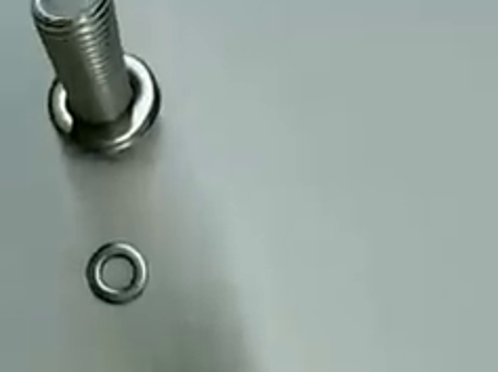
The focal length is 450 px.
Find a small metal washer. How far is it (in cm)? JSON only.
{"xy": [114, 251], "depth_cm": 14.6}
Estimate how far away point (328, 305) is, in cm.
14.4
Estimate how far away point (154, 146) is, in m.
0.156
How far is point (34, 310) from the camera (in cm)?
14.1
